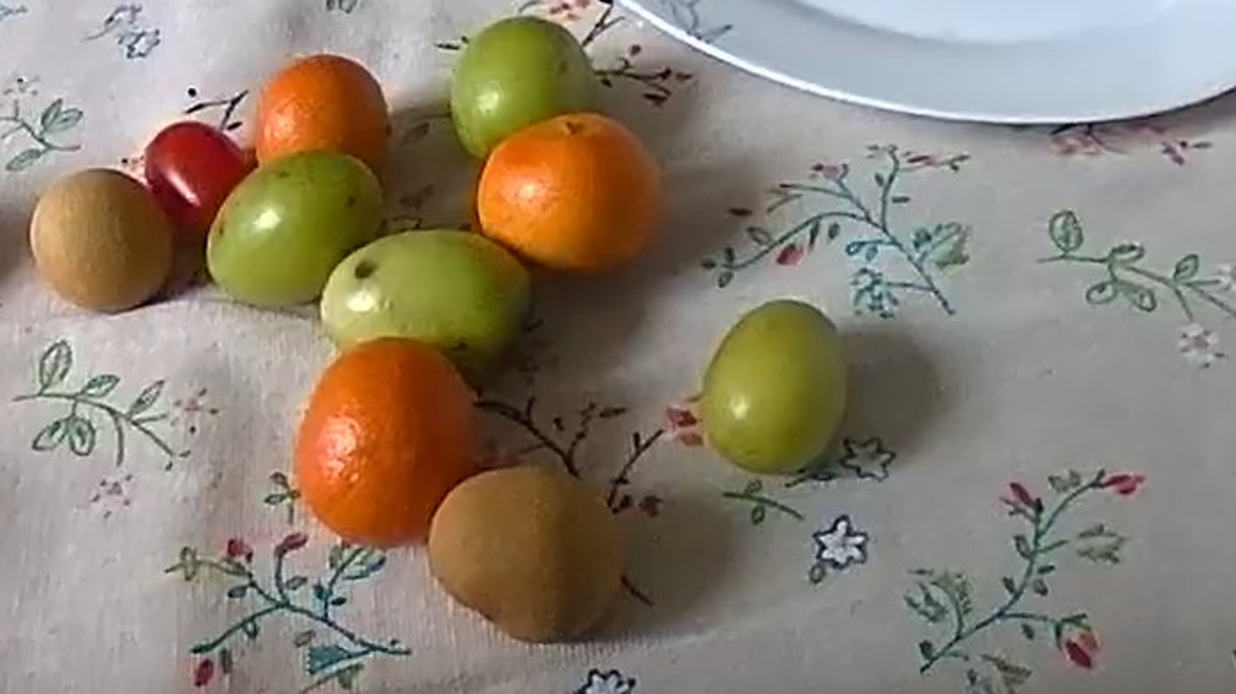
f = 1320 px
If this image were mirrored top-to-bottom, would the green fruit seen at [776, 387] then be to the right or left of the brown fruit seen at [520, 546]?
Right.
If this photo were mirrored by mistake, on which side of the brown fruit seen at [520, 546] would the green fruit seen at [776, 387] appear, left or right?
Left.
